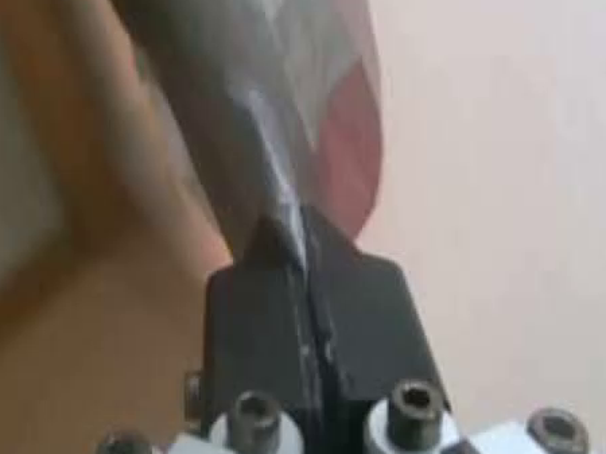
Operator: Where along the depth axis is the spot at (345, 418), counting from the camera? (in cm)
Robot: 10.5 cm or so.
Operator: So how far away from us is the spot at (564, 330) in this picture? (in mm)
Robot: It's roughly 432 mm from the lens.
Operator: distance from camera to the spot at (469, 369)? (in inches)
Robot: Its depth is about 17.3 in.
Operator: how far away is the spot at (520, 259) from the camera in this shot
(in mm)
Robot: 452 mm from the camera.
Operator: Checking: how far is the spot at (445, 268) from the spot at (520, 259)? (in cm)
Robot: 4.8 cm
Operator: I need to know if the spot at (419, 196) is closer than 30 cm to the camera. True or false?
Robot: false
